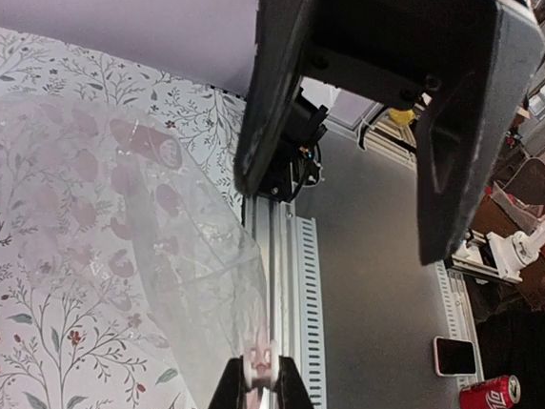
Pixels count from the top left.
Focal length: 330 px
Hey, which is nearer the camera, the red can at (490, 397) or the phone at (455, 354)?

the red can

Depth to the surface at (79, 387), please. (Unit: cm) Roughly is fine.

26 centimetres

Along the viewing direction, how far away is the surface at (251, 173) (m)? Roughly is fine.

0.08 metres

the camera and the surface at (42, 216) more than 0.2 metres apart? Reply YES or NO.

YES

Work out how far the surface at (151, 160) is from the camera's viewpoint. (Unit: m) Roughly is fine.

0.47 metres

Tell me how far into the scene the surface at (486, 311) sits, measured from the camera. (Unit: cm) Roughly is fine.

125 centimetres

